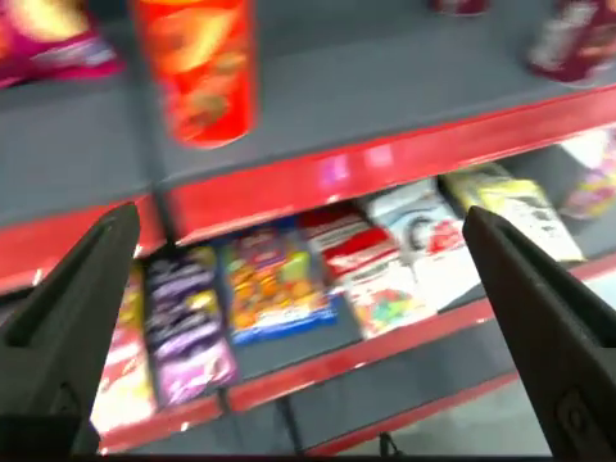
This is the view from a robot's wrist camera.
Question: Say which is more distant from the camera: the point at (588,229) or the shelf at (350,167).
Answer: The point at (588,229).

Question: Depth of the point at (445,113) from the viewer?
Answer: 33.4 cm.

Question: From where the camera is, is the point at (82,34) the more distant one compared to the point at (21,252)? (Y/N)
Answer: Y.

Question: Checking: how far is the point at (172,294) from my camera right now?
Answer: 67.5 cm.

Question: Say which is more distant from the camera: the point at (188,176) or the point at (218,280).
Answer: The point at (218,280).

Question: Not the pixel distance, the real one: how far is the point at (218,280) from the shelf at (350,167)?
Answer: 43.3 cm.

